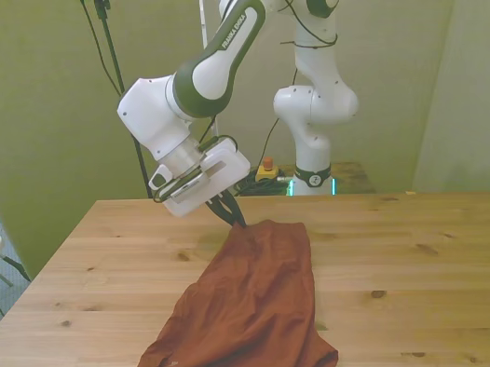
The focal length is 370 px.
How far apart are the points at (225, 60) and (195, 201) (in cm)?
27.9
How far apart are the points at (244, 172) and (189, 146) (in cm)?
11.4
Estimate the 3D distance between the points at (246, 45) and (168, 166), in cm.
26.0
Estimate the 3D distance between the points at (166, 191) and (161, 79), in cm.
21.3
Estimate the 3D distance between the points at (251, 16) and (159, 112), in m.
0.239
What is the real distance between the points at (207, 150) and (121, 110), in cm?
16.6
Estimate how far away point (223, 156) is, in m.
0.701
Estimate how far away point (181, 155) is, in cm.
68.6
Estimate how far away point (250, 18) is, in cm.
66.1
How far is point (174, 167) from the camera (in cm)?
69.6
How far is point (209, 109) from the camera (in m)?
0.627
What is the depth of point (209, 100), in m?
0.614
